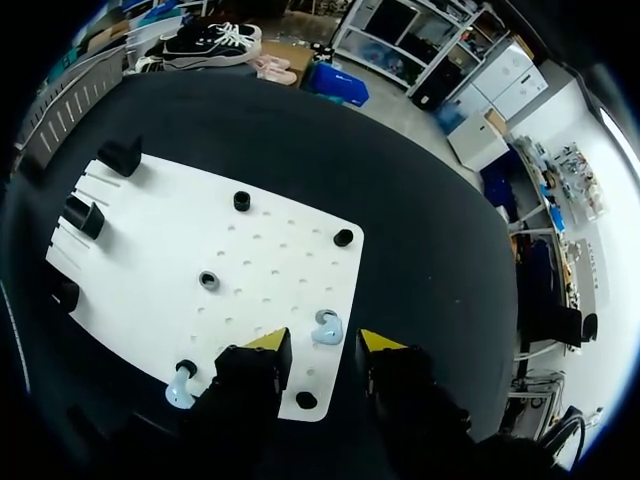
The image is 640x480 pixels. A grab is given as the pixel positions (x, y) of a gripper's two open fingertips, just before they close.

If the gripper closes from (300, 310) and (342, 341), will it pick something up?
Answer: Yes

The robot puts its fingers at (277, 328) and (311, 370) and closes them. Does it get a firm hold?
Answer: No

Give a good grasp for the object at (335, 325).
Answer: [[288, 308], [350, 342]]

